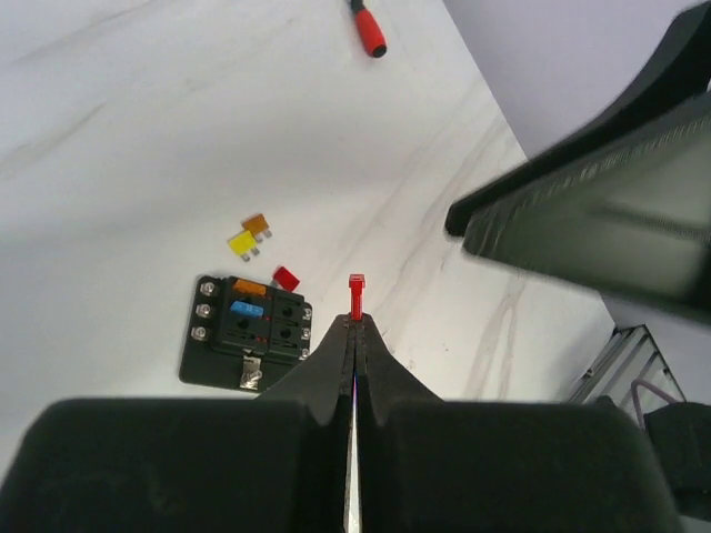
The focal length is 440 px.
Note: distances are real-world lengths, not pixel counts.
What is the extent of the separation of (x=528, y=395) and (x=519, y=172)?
0.353 metres

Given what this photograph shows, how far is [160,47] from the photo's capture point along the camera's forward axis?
33.8 centimetres

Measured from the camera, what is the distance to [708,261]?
0.402ft

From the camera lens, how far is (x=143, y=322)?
0.261m

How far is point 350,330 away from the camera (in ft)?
0.419

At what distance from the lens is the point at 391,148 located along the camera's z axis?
1.515 feet

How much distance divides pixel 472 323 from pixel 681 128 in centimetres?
33.6

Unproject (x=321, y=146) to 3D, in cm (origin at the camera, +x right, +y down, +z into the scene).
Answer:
(-3.1, -11.3, 40.2)

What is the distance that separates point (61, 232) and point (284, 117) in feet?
0.686

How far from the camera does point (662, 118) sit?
118 mm

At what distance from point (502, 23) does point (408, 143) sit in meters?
0.319

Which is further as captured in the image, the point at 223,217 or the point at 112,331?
the point at 223,217

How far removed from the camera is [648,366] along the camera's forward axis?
623 mm

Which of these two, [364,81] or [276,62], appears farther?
[364,81]

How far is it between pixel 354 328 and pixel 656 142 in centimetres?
9.7

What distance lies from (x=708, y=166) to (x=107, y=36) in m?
0.370

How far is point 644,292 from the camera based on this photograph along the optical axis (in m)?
0.126

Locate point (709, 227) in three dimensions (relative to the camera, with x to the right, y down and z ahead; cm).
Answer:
(9.8, -1.1, 11.9)

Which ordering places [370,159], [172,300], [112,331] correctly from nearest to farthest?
[112,331] < [172,300] < [370,159]

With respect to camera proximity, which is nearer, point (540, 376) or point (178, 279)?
point (178, 279)

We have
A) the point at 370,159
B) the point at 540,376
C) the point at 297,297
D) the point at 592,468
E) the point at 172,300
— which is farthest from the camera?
the point at 540,376

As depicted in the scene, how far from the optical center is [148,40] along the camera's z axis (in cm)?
33.4

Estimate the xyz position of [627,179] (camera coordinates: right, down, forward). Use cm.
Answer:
(7.5, -2.5, 11.9)
